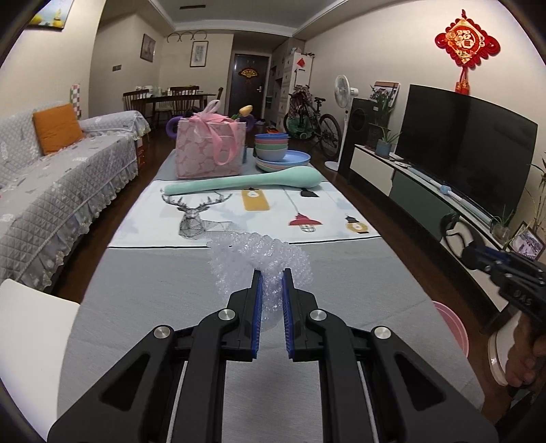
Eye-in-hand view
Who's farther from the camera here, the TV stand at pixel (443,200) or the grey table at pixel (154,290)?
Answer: the TV stand
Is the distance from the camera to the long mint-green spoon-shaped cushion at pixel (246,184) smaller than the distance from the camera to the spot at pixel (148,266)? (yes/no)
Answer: no
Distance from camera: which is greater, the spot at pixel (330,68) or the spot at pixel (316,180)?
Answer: the spot at pixel (330,68)
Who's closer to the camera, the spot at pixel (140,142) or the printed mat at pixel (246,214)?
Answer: the printed mat at pixel (246,214)
